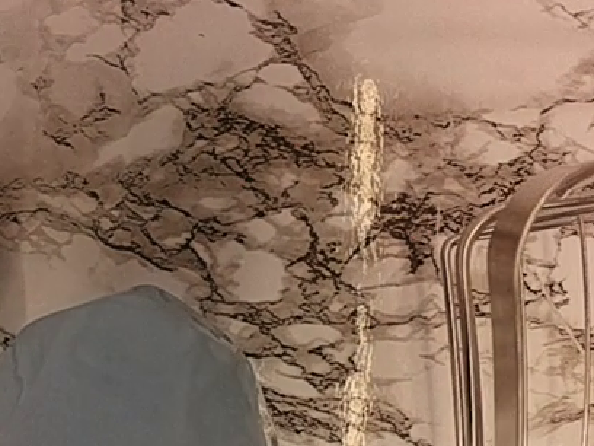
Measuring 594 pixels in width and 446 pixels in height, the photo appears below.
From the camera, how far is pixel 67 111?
0.19 metres

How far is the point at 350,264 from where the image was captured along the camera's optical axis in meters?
0.19

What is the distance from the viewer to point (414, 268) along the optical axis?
0.634 ft

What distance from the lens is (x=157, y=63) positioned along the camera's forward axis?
192 millimetres

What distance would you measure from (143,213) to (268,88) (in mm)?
71

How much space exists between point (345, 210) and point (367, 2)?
89 mm

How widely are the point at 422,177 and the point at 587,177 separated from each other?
0.08 meters

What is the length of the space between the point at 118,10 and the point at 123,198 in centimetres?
8.3

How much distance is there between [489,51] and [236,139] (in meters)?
0.11

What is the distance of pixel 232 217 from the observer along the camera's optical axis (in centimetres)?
19.3

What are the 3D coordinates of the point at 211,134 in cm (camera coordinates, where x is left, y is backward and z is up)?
(3.4, -19.3, 3.5)

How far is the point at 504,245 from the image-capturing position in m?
0.08

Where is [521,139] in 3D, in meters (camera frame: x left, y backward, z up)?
(-0.095, -0.193, 0.037)

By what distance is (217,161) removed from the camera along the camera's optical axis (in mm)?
193

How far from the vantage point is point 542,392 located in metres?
0.19

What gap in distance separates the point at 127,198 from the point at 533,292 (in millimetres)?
175

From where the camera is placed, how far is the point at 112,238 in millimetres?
192

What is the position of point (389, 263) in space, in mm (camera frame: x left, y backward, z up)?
(-37, -193, -16)
